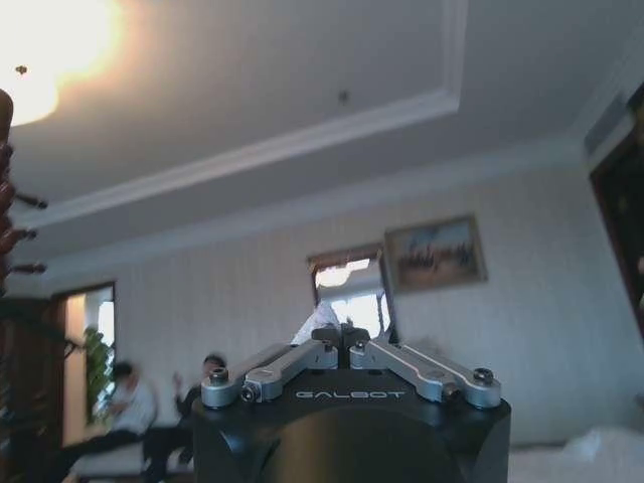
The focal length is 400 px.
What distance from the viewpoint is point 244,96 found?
247.5 centimetres

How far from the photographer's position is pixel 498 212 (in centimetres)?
346.0

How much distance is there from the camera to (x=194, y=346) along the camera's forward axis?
4.091 meters

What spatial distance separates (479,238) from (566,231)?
68.3 centimetres

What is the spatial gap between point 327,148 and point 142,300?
9.232 feet

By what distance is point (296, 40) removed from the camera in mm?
2089

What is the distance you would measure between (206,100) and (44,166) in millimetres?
1489

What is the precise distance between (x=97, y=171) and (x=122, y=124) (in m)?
0.744

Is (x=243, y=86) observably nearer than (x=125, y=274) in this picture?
Yes

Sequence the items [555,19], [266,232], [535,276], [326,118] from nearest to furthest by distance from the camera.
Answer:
[555,19], [326,118], [535,276], [266,232]

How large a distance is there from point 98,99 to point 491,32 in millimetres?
2248

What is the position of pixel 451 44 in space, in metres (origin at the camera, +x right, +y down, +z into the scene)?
(0.759, -1.127, 2.204)

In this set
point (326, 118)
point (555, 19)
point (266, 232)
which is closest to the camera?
point (555, 19)

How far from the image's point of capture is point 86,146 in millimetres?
2774

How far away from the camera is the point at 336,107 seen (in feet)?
8.982

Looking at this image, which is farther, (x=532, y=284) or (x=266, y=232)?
(x=266, y=232)

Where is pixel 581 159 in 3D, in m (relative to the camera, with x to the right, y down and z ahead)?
(2.253, -0.724, 3.323)

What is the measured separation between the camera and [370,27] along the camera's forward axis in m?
2.068

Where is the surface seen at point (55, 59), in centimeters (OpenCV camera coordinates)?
(-133.0, -94.2, 199.0)

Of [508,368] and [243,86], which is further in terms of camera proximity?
[508,368]

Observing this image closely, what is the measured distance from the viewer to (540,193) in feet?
11.123

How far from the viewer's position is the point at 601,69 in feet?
8.363

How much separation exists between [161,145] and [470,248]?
267.7 cm
